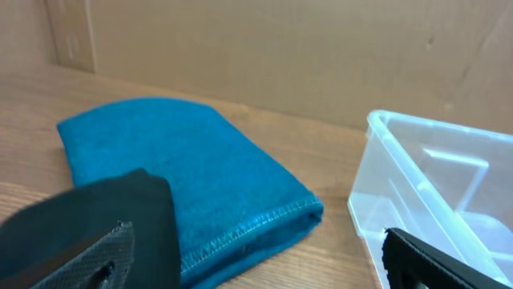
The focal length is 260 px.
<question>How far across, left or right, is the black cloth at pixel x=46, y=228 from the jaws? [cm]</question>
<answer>Roughly 15.5cm left for the black cloth at pixel x=46, y=228.</answer>
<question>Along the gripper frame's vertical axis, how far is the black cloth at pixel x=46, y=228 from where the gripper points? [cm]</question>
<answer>The up/down move of the end effector in its own frame that lines it up with the black cloth at pixel x=46, y=228 is 6.7cm down.</answer>
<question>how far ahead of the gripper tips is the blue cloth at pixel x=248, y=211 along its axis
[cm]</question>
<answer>That'd be 13.0cm.</answer>
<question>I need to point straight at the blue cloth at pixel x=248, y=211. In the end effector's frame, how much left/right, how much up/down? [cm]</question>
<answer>Aligning the claw with the blue cloth at pixel x=248, y=211 in the gripper's own frame takes 0.8cm left and 9.8cm down.</answer>
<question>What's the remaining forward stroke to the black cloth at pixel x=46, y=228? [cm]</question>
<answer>Looks like 7.3cm.</answer>
